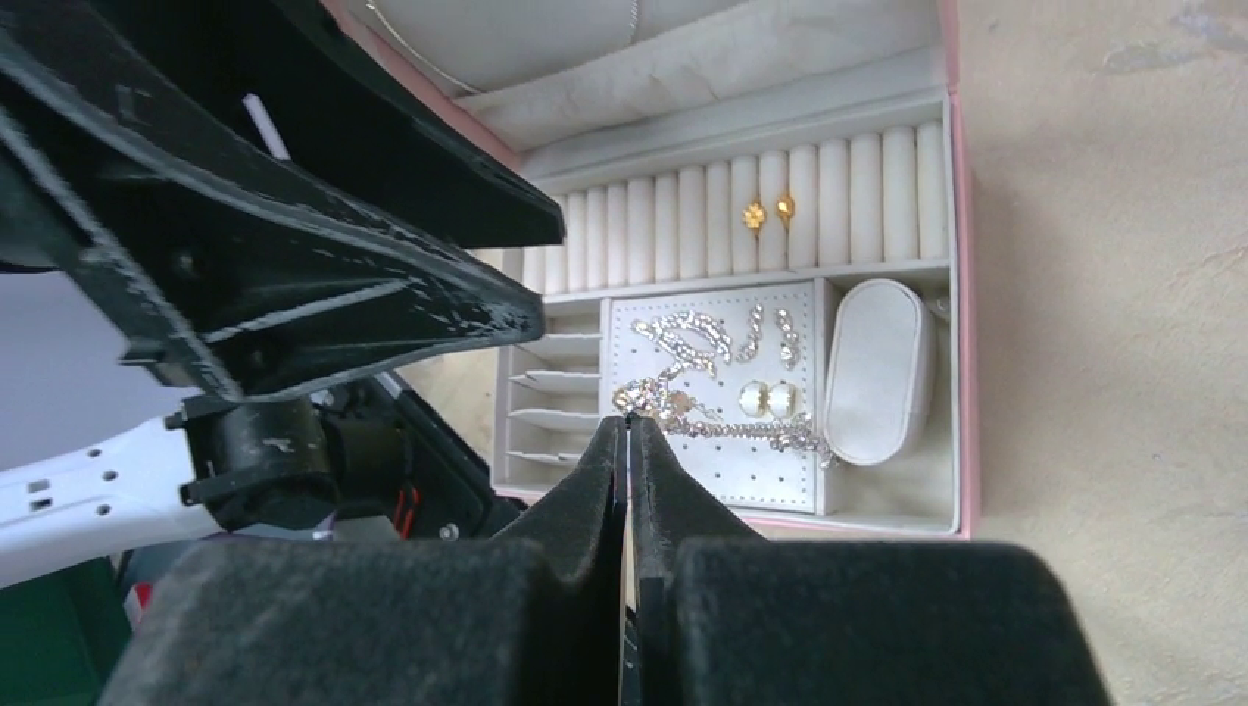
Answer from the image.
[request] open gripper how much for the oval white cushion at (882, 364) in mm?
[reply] Best guess: 37mm.
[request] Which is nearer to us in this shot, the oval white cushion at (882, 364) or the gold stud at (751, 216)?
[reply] The nearer one is the oval white cushion.
